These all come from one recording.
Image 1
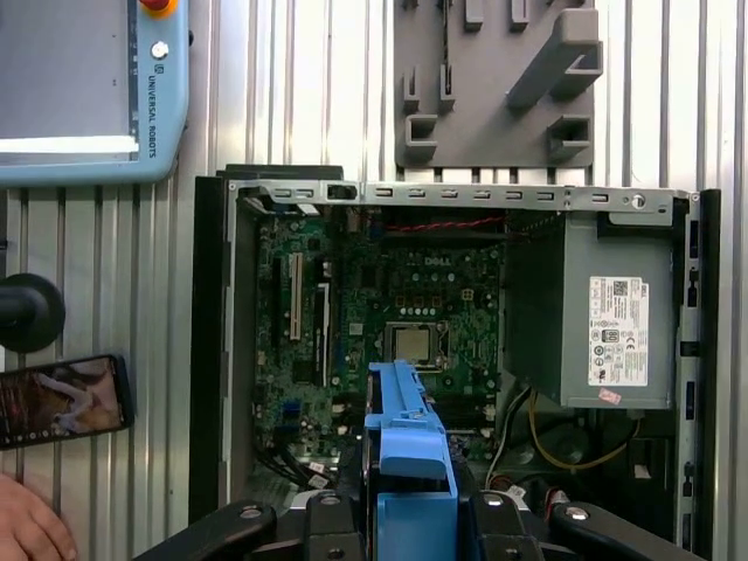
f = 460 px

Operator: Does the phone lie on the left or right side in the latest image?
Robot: left
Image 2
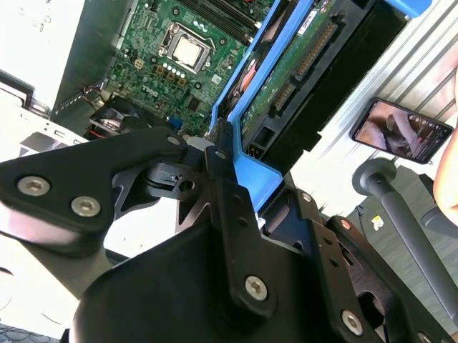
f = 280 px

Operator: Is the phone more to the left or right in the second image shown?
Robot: right
